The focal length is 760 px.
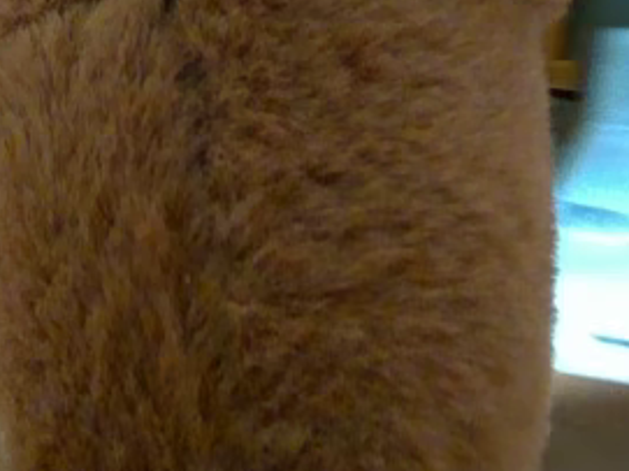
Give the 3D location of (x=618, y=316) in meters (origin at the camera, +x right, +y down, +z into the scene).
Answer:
(0.056, 0.015, 0.147)

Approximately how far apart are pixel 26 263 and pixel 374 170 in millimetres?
31

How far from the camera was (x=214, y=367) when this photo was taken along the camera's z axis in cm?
6.2

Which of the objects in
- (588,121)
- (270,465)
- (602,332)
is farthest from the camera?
(602,332)

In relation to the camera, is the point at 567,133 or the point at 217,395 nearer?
the point at 217,395

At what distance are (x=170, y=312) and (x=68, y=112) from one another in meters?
0.02

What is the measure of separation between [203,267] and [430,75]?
2.7 centimetres

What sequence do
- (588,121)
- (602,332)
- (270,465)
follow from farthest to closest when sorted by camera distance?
(602,332), (588,121), (270,465)

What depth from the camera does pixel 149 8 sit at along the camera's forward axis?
0.214ft

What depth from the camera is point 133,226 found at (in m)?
0.06

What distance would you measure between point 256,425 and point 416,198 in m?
0.02

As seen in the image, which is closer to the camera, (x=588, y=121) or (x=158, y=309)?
(x=158, y=309)

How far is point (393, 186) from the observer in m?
0.07

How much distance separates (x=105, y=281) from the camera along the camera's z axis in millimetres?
63

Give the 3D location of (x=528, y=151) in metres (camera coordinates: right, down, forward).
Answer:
(0.020, -0.008, 0.072)

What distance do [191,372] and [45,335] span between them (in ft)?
0.04

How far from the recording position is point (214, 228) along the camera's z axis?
6.4 cm

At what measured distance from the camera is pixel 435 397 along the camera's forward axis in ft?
0.21

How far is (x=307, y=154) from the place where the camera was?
6.5 centimetres

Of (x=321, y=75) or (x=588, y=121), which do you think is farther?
(x=588, y=121)

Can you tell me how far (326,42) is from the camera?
6.7cm

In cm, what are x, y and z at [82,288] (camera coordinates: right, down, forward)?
(-2.0, 0.5, 6.3)

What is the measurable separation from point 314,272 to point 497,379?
0.02m
